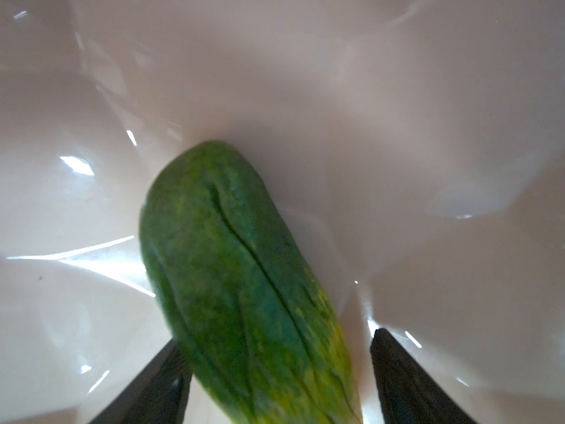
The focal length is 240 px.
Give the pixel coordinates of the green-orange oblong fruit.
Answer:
(234, 264)

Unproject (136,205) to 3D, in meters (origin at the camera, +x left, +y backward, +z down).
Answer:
(0.051, -0.084, -0.002)

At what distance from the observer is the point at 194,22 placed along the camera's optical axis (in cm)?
5.9

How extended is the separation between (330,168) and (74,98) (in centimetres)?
7.9

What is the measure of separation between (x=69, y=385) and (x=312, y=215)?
0.389 feet

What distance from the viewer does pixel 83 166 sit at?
0.077m

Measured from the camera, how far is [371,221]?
87 mm

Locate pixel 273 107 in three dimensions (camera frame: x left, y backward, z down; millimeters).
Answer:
(3, -69, -29)

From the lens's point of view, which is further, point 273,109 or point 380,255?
point 380,255

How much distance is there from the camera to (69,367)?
9.8 centimetres

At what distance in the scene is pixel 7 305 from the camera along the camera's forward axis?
0.086m

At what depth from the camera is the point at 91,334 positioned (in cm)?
9.8

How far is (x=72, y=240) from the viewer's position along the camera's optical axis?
86 millimetres

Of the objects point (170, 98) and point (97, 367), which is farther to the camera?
point (97, 367)

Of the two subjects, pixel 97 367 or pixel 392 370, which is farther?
pixel 97 367

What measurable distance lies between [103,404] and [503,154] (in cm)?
17.3

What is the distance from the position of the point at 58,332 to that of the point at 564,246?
172 millimetres

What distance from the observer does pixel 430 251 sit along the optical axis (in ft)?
0.276
